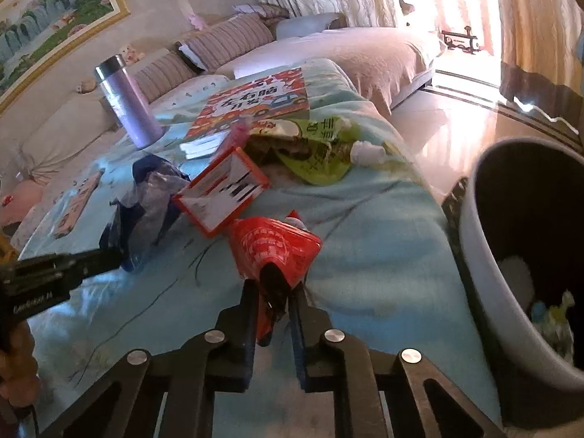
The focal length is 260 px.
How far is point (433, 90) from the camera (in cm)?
121.6
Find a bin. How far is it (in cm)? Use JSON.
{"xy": [485, 268], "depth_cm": 8.7}
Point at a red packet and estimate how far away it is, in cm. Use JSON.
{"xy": [276, 250], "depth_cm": 10.9}
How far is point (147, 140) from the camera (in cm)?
43.3
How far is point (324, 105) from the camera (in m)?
0.291
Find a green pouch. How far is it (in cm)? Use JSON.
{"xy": [315, 150], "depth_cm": 21.6}
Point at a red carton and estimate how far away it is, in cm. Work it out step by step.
Position in the image: (222, 196)
Edge pixels: (191, 221), (253, 162)
Apparent span = √((253 - 191)² + (221 - 162)²) = 86 px
True span ≈ 6.0 cm
Distance = focal length · true span / apparent span = 260 · 6.0 / 86 = 18.1 cm
